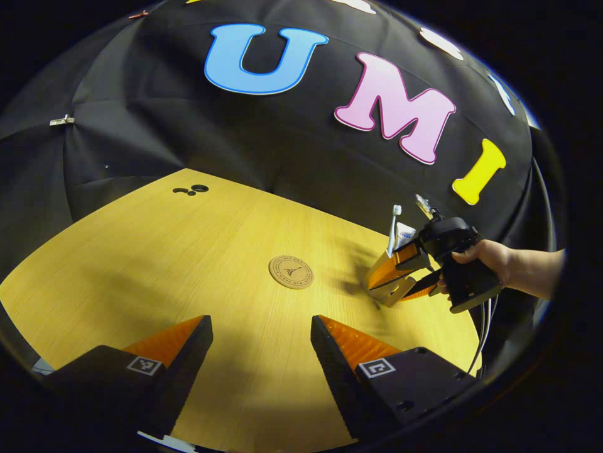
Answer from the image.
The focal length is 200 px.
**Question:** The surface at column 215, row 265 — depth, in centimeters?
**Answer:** The depth is 30.8 centimeters.

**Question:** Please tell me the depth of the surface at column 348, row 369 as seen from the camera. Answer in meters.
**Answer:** It's roughly 0.075 meters from the lens.

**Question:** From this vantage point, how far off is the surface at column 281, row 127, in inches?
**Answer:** Its depth is about 20.0 inches.

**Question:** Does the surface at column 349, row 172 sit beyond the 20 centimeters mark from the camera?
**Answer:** Yes.

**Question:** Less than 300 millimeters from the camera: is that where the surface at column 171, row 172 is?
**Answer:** No.

